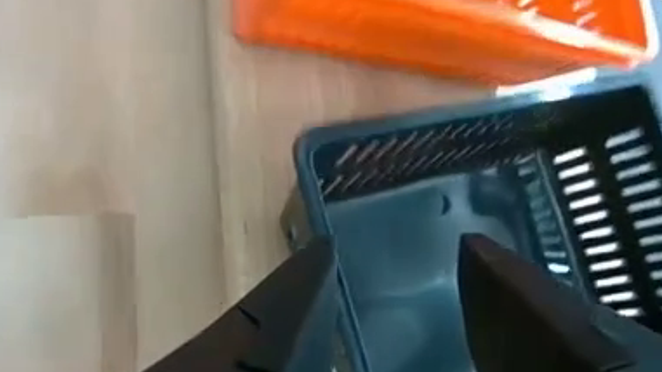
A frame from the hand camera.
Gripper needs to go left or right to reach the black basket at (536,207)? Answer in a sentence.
Measured against the claw, the black basket at (536,207) lies right.
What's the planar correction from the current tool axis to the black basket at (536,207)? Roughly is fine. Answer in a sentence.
It's 0.07 metres right and 0.04 metres down in the gripper's frame.
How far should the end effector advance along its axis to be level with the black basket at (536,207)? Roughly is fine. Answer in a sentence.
The forward offset of the black basket at (536,207) from the gripper's fingertips along the gripper's pointing direction is 0.13 metres.
